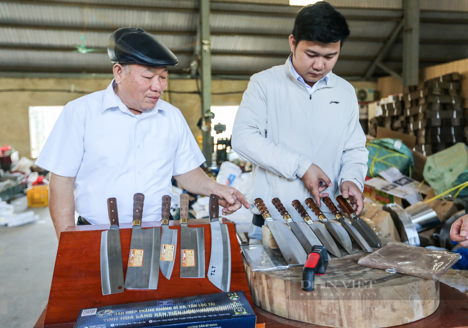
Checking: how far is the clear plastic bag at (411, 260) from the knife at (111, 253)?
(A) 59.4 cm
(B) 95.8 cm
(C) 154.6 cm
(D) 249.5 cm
B
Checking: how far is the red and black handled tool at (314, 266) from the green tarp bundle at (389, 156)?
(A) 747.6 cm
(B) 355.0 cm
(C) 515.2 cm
B
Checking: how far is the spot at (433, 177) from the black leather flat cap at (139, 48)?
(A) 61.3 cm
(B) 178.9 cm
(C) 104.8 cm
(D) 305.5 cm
D
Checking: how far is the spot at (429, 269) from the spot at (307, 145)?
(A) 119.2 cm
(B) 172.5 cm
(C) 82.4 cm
C
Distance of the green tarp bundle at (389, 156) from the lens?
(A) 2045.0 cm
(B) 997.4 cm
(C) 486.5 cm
C
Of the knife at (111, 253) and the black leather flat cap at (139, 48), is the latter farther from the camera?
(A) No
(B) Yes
B
